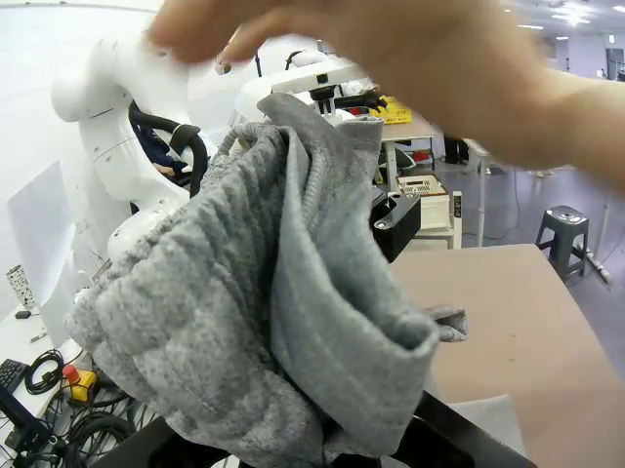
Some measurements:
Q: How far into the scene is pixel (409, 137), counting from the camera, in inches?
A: 81.1
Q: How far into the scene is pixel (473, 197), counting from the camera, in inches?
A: 127.7
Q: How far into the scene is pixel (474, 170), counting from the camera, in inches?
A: 155.0
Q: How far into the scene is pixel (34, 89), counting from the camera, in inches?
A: 76.9
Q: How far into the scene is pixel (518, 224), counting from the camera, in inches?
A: 103.8
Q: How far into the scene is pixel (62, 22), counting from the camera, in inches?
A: 80.4
